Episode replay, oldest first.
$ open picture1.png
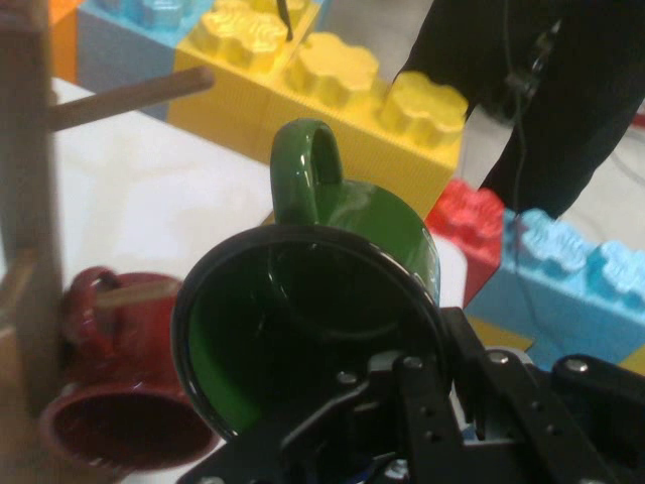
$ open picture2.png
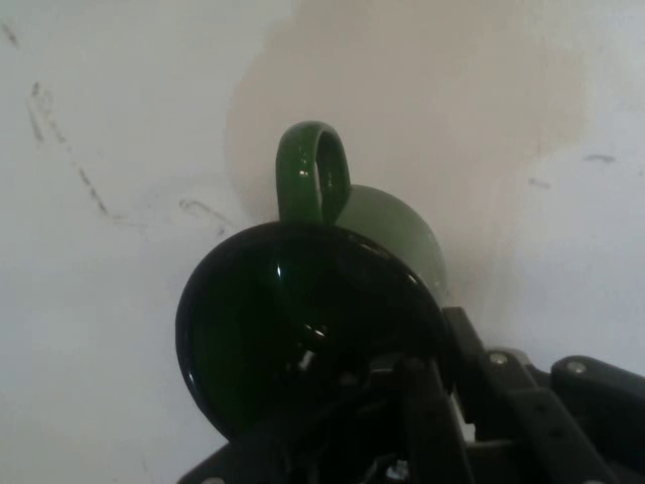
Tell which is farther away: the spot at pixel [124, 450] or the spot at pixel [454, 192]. The spot at pixel [124, 450]
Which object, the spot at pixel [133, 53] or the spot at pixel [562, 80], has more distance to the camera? The spot at pixel [133, 53]
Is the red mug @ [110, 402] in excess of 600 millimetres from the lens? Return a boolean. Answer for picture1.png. False
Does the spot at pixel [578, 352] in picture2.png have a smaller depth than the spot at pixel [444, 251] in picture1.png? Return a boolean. True
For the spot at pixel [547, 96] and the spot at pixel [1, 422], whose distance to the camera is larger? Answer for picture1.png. The spot at pixel [547, 96]
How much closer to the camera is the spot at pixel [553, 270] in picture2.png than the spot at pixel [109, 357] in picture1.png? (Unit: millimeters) 62 millimetres
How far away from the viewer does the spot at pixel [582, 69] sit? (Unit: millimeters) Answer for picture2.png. 247 millimetres
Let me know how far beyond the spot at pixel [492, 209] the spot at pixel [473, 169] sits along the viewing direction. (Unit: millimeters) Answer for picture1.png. 669 millimetres
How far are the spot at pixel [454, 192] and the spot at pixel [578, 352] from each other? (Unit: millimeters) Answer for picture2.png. 86 millimetres
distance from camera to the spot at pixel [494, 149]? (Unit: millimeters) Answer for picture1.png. 1801 millimetres
